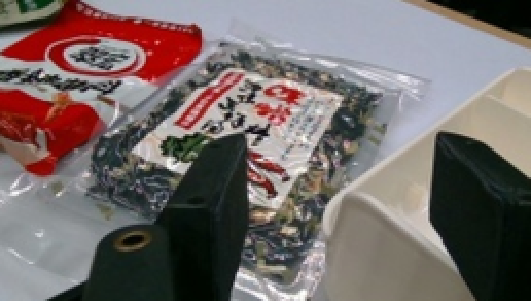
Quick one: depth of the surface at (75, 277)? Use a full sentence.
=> From the lens, the surface at (75, 277) is about 8.3 inches away.
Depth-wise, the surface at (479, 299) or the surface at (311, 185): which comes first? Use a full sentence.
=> Of the surface at (479, 299) and the surface at (311, 185), the camera is closer to the surface at (479, 299).
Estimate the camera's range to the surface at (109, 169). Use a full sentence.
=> In camera coordinates, the surface at (109, 169) has a depth of 9.8 inches.
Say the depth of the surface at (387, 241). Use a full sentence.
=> Along the camera's viewing axis, the surface at (387, 241) is 5.1 inches out.
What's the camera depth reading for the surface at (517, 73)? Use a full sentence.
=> Measured from the camera, the surface at (517, 73) is 10.0 inches away.
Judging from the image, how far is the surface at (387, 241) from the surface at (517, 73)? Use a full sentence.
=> The surface at (387, 241) and the surface at (517, 73) sit about 7.8 inches from each other.
